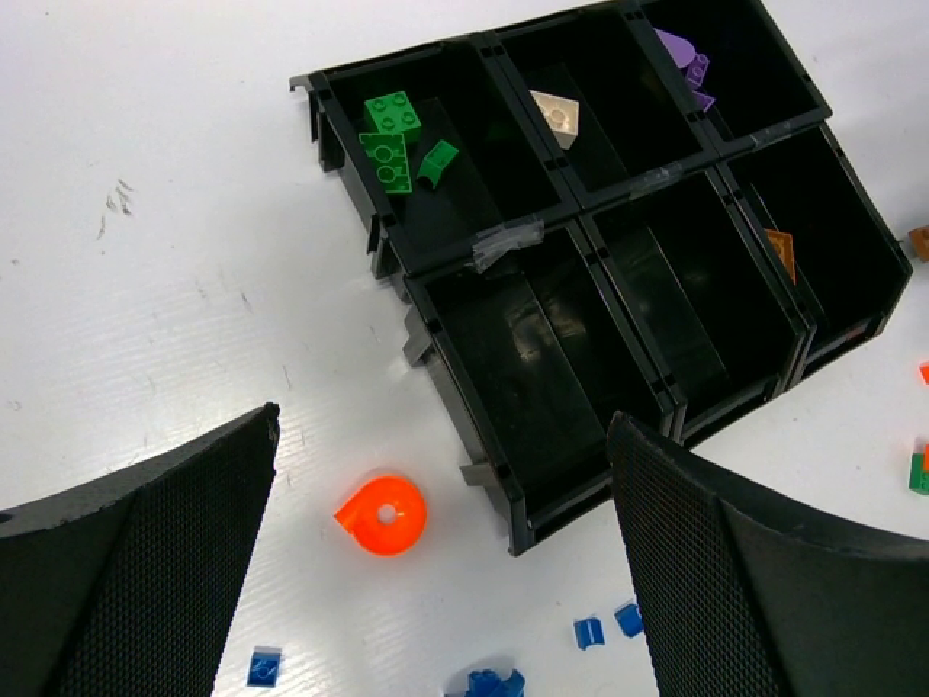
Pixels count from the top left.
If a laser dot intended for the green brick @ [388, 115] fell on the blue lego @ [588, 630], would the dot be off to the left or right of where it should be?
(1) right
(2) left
1
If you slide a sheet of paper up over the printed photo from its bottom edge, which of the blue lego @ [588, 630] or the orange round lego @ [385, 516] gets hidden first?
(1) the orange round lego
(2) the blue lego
2
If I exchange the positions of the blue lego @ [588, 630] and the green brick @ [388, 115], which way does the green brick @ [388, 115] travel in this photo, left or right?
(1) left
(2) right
2
